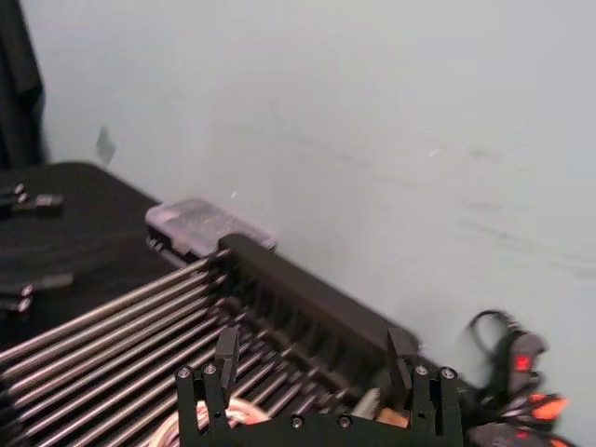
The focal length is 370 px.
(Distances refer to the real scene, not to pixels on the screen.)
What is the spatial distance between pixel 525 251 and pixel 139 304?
325 millimetres

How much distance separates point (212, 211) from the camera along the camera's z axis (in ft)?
1.655

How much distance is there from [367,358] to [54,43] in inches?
32.02

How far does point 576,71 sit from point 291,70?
0.247 meters

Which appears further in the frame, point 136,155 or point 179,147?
point 136,155

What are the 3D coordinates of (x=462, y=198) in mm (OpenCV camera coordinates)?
(138, -26, 311)

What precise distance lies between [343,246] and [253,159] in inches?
6.19

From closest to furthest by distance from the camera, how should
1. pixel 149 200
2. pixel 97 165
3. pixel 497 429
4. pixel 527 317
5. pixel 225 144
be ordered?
pixel 497 429 → pixel 527 317 → pixel 225 144 → pixel 149 200 → pixel 97 165

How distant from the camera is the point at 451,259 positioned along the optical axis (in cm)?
33.4

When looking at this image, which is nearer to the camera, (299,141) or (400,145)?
(400,145)

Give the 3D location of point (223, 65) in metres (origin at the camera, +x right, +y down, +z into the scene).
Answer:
(-0.094, -0.199, 0.444)

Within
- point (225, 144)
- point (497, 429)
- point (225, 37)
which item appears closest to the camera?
point (497, 429)

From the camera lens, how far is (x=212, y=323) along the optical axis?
37.4 centimetres

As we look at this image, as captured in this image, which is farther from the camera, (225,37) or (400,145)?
(225,37)

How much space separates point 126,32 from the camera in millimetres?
548

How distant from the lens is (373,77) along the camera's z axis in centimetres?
33.1

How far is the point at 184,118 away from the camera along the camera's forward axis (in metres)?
0.520

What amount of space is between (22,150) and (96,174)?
286mm

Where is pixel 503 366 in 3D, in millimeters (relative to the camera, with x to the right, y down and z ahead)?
(171, 116, 307)

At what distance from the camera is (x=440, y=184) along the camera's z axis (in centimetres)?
32.0

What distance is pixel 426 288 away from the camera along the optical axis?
1.179 ft

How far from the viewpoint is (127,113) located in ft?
2.006

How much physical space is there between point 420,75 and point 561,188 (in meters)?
0.139
